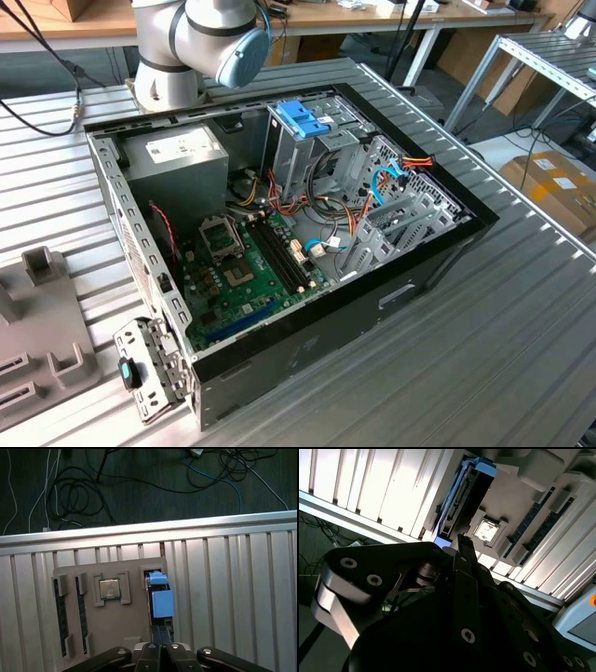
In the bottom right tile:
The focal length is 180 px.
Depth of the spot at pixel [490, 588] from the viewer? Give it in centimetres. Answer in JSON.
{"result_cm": 10.2}
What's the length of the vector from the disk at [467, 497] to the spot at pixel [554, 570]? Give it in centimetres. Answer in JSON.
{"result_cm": 31.5}
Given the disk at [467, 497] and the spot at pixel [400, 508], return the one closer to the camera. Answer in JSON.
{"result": "disk at [467, 497]"}
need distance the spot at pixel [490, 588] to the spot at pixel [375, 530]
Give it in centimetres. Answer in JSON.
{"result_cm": 29.8}
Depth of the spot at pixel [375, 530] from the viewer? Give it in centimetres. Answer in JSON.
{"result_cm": 34.5}
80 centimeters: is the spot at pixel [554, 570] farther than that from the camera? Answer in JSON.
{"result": false}
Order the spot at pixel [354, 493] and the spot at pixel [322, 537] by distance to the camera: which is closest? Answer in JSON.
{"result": "spot at pixel [354, 493]"}
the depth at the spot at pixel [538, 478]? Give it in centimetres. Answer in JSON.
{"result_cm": 16.2}
